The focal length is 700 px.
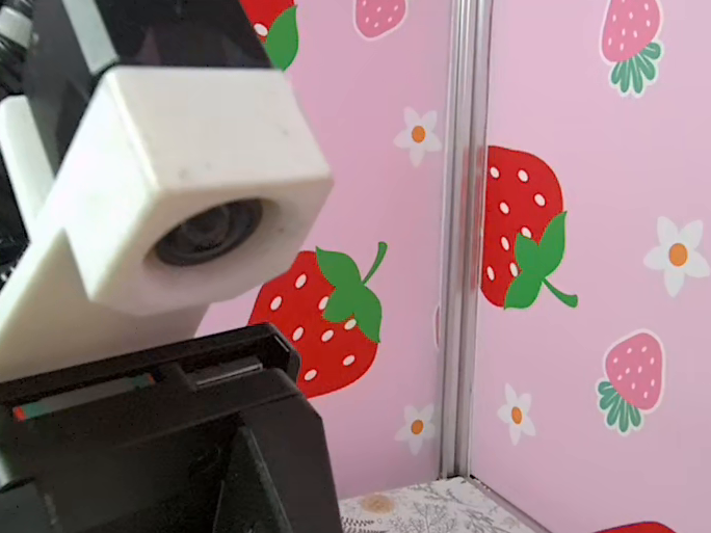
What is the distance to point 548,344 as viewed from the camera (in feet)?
2.480

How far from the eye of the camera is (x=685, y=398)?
0.611 metres

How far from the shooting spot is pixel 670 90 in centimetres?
62.0

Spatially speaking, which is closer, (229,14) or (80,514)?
(229,14)

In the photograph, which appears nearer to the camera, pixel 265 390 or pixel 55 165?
pixel 55 165

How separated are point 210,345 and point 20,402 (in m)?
0.046

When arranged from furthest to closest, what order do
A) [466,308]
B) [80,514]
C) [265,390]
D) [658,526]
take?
[466,308], [658,526], [265,390], [80,514]

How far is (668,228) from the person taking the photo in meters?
0.622

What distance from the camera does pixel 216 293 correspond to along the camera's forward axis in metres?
0.121

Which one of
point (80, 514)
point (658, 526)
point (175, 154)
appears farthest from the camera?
point (658, 526)

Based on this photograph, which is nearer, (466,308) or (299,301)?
(299,301)

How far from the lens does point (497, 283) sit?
0.827 metres

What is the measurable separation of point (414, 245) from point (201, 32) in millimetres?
757

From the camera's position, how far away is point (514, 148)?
80.0 cm

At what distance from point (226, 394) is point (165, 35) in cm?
8.4

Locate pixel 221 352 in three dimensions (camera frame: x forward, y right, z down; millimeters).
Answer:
(170, -33, 20)

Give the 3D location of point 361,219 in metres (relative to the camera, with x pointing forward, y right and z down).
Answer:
(0.818, 0.004, -0.050)

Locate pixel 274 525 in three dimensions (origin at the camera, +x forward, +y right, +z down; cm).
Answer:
(14.2, -1.7, 5.0)

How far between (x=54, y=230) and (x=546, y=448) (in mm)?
728

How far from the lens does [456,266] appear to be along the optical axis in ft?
2.805

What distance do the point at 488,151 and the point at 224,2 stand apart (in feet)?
2.481

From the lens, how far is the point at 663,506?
0.630 metres

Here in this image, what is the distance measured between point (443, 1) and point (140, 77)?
0.797 meters
